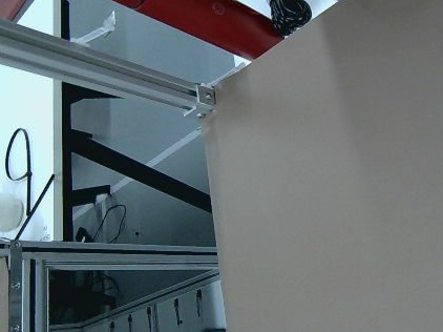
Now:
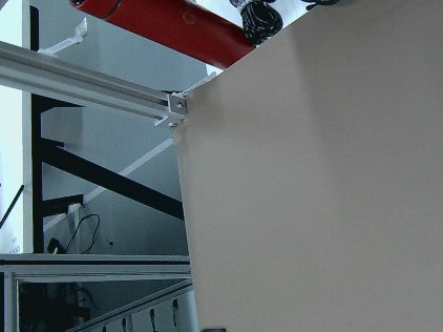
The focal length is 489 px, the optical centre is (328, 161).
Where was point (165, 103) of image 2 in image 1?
[193, 93]
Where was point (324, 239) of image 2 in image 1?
[353, 232]
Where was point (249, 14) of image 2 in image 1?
[278, 4]
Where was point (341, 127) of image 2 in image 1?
[371, 119]
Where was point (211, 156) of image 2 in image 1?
[238, 147]
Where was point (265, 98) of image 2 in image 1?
[293, 89]
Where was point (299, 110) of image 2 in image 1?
[328, 102]
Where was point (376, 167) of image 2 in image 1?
[407, 160]
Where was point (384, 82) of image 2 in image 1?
[417, 73]
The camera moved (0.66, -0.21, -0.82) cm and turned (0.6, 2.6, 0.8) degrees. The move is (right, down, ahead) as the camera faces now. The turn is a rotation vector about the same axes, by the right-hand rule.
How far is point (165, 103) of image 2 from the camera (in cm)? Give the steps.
Match in image 1: (193, 93)
Lens distortion: small
With the camera's turn undone = (193, 93) rotated by (-0.6, -2.6, -0.8) degrees = (168, 99)
Shift in y = 99 − 103 = -4 px, too small to triangulate
Estimated depth ≈ 64.7 cm
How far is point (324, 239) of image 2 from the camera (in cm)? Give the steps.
Match in image 1: (353, 232)
Lens distortion: small
With the camera's turn undone = (353, 232) rotated by (-0.6, -2.6, -0.8) degrees = (332, 237)
Shift in x = 332 − 324 = 8 px, too small to triangulate
Estimated depth ≈ 47.6 cm
